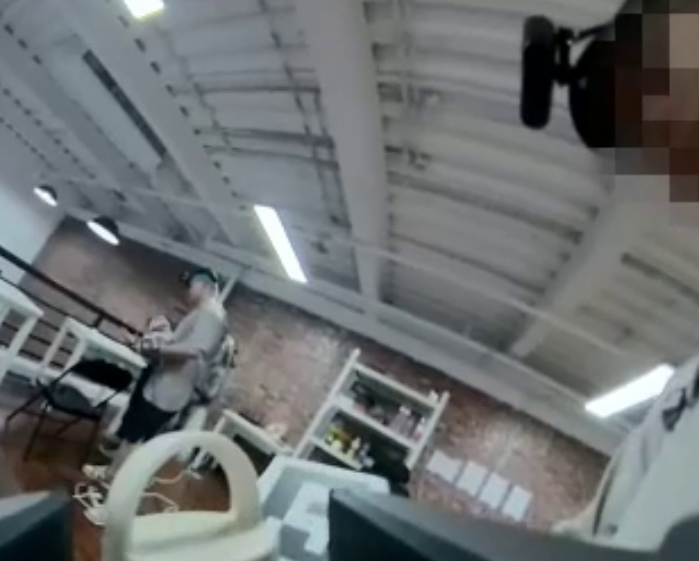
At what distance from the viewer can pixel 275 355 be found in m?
3.958

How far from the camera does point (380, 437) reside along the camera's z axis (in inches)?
125.31

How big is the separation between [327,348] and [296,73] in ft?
9.308

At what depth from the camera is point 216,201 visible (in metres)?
3.463

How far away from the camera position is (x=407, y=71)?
181.1 cm

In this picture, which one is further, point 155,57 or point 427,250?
point 427,250

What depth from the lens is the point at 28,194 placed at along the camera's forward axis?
139.49 inches

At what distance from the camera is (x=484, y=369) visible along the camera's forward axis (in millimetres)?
3851

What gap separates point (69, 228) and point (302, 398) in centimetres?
483.4

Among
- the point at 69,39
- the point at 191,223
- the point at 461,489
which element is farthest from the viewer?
the point at 191,223

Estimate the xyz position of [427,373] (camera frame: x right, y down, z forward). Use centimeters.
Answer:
(88.0, 98.2, 386.7)

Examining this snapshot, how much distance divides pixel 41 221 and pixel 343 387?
498.6 cm

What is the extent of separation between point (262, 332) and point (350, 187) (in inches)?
94.06

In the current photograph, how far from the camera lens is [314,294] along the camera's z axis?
429.4 cm

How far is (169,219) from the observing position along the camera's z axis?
4375 mm

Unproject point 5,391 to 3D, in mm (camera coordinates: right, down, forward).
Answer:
(-2483, 793, 1586)

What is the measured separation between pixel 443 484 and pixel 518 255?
2313 mm

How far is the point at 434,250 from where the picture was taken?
312.1cm

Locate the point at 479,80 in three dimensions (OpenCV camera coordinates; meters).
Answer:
(0.689, -0.964, 1.704)

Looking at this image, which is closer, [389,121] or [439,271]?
[389,121]

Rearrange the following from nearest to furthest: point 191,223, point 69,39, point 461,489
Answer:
point 69,39, point 461,489, point 191,223

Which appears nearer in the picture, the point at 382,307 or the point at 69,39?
the point at 69,39

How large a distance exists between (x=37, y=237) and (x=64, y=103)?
7.613 feet
